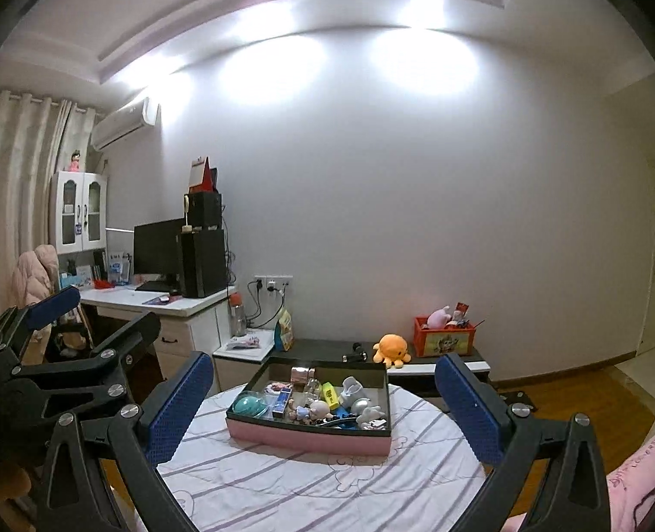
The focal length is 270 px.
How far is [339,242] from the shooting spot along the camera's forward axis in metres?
1.49

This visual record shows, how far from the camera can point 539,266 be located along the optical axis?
1.32 metres

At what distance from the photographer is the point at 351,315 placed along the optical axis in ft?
5.04

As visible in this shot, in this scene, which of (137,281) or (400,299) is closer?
(400,299)

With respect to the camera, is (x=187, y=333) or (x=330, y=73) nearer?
(x=187, y=333)

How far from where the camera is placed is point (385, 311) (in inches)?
59.09

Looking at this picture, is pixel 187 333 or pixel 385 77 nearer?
pixel 187 333

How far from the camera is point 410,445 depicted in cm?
35.4

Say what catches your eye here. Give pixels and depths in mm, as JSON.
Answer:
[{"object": "blue packet", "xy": [282, 399], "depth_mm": 436}, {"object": "black speaker", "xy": [202, 264], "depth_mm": 1318}, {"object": "white desk", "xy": [185, 306], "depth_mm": 1146}, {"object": "pink-sided box", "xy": [305, 438], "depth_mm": 356}, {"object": "monitor", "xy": [156, 246], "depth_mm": 1502}, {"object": "teal ball", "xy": [251, 403], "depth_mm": 403}]

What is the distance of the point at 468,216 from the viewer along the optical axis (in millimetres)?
1368

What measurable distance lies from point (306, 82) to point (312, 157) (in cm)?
54.9

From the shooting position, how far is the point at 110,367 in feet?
0.27

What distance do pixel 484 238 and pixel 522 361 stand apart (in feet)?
3.04

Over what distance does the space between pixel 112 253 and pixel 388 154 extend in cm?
234.4

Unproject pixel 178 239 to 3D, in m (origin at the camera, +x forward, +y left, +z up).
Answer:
(1.270, 0.802, 0.149)

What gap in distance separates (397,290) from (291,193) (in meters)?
0.83

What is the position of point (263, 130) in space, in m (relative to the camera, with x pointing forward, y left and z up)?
(1.479, 0.393, 0.853)

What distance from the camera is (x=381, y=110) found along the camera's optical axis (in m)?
1.36
